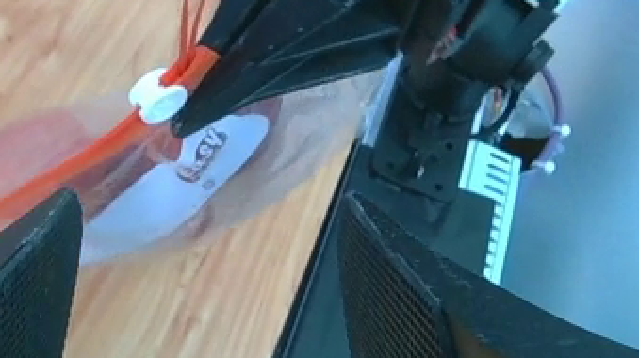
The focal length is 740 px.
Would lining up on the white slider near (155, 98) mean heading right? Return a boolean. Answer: False
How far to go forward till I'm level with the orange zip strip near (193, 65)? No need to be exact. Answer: Moving straight along its axis, the tool tip reaches the level of the orange zip strip near (193, 65) after 3 inches.
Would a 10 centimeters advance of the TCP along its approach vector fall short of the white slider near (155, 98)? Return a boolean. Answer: False
